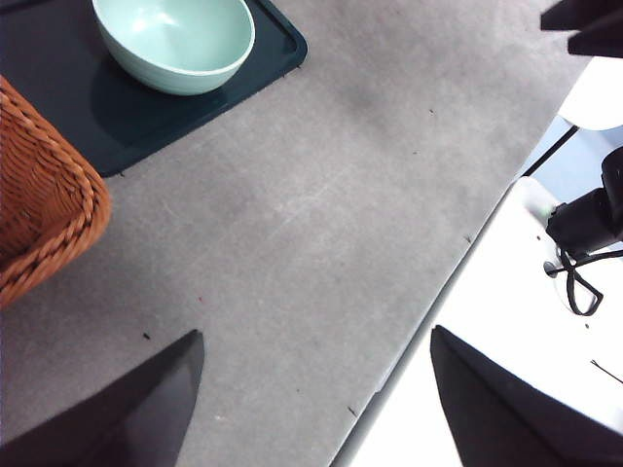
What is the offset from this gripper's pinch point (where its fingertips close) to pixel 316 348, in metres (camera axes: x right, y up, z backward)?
(-0.003, -0.059, -0.218)

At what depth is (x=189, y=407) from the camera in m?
0.11

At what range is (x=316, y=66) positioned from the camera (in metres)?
0.46

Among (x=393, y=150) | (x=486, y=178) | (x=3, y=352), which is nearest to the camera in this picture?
(x=3, y=352)

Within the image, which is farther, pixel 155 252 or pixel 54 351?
pixel 155 252

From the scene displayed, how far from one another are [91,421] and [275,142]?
0.35 meters

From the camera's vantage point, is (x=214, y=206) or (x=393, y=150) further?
(x=393, y=150)

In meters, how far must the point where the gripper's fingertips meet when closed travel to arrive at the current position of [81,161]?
0.21

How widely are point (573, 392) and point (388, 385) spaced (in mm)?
211

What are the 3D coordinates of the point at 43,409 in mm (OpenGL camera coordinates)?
(-160, -102, -257)

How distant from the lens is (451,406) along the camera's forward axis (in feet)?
0.35

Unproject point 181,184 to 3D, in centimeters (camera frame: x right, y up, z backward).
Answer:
(-10.8, 3.9, -34.8)

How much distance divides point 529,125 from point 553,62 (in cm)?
17.5

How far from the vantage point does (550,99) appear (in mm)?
637

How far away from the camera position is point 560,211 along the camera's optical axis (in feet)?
1.66

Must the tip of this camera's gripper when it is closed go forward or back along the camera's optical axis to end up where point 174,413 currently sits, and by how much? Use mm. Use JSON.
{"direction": "back", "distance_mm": 21}

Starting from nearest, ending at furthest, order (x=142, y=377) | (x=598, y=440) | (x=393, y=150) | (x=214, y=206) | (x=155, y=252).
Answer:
(x=598, y=440) → (x=142, y=377) → (x=155, y=252) → (x=214, y=206) → (x=393, y=150)

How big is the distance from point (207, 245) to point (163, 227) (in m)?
0.04

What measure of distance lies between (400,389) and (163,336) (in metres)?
0.19

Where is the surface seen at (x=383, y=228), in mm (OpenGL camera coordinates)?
(60, 6, -416)

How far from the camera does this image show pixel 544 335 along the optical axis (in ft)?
1.47

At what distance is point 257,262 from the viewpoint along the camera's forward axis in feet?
1.15

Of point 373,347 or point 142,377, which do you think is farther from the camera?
point 373,347

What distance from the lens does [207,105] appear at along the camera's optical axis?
38.5cm

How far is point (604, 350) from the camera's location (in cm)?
47.5

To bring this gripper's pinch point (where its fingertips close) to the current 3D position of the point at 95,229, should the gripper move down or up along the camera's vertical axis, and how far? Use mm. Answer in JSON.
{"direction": "up", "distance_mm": 32}

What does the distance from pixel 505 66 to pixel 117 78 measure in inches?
20.03
